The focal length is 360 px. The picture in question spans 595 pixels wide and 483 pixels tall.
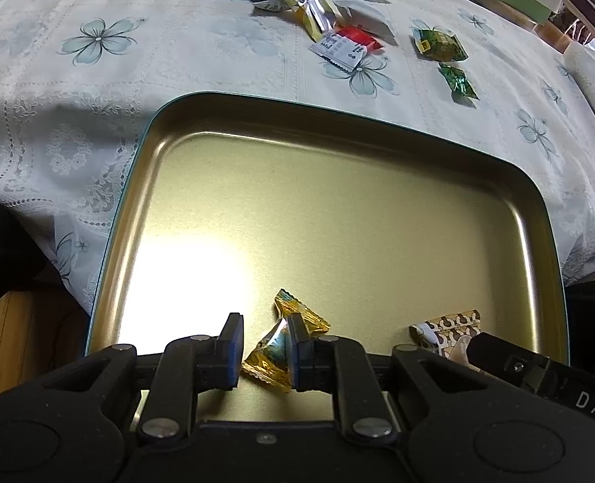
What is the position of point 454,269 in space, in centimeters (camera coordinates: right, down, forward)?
(11.4, 2.1, 24.3)

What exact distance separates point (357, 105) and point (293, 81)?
5.9cm

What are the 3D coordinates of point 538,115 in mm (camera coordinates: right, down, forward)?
(338, -171, 393)

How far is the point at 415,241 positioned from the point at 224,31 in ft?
0.849

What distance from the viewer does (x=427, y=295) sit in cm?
23.0

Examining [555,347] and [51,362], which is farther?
[51,362]

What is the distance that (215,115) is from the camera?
0.232 m

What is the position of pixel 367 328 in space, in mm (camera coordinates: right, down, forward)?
(43, 52, 211)

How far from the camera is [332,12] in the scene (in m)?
0.329

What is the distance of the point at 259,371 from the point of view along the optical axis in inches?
6.88

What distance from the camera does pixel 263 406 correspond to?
179 millimetres

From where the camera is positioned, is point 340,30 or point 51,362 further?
point 51,362

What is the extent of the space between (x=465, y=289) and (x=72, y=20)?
44.4cm

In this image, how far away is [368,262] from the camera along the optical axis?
0.229 metres

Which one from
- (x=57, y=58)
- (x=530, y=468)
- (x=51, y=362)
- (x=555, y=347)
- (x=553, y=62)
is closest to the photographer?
(x=530, y=468)

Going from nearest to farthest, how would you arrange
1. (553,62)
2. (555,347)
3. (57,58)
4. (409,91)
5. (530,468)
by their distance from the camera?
1. (530,468)
2. (555,347)
3. (57,58)
4. (409,91)
5. (553,62)

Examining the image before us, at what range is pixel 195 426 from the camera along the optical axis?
0.061 m

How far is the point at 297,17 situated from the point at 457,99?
195 mm

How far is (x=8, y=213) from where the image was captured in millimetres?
208

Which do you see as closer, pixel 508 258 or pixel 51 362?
pixel 508 258

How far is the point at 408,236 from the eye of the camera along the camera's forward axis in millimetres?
244

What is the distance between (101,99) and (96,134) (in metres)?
0.031
